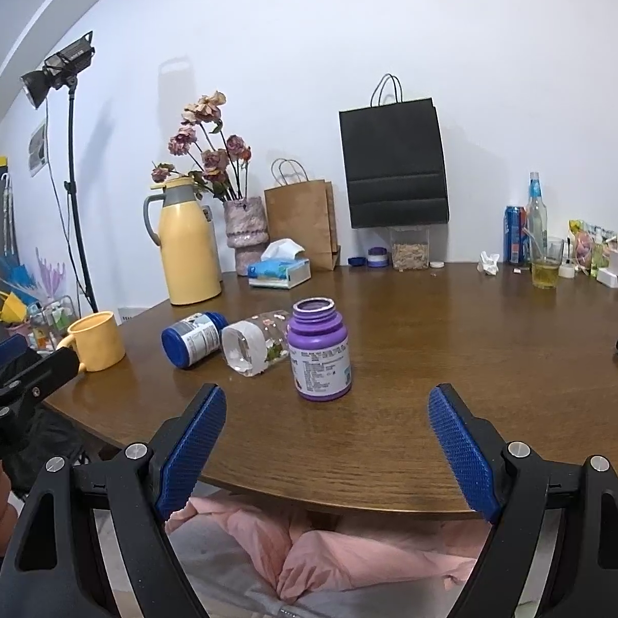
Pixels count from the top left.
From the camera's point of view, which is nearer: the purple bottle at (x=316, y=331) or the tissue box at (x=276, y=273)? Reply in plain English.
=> Checking the purple bottle at (x=316, y=331) against the tissue box at (x=276, y=273), the one with less depth is the purple bottle.
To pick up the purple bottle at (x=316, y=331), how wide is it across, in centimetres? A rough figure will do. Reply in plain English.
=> A grasp on the purple bottle at (x=316, y=331) requires a jaw opening of about 6 centimetres.
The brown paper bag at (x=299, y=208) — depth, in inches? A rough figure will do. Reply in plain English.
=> The depth of the brown paper bag at (x=299, y=208) is 35 inches.
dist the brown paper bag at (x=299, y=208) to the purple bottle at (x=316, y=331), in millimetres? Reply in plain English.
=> The actual distance between the brown paper bag at (x=299, y=208) and the purple bottle at (x=316, y=331) is close to 653 millimetres.
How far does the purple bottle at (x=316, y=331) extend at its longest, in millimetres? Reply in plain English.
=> At its longest, the purple bottle at (x=316, y=331) measures roughly 109 millimetres.
